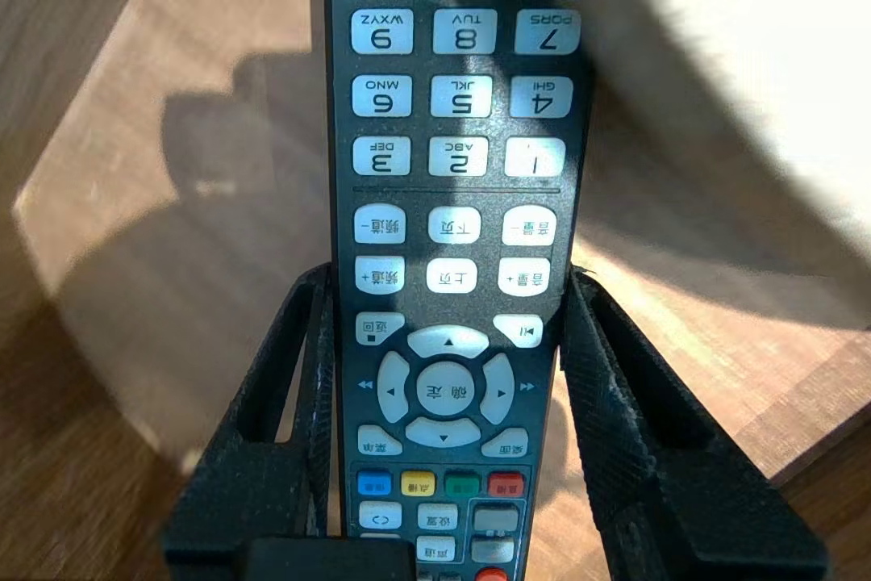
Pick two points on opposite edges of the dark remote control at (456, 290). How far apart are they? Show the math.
Real size ≈ 4.5 cm
Edges: (336, 290), (563, 290)
Apparent size = 563 - 336 = 227 px
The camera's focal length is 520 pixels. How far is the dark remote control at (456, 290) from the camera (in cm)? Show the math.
Distance = focal length × real size / apparent size = 520 × 4.5 / 227 = 10.3 cm
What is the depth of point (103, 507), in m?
0.145
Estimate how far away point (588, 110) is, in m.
0.094
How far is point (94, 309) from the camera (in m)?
0.158
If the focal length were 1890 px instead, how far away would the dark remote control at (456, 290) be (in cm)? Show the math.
Distance = focal length × real size / apparent size = 1890 × 4.5 / 227 = 37.5 cm
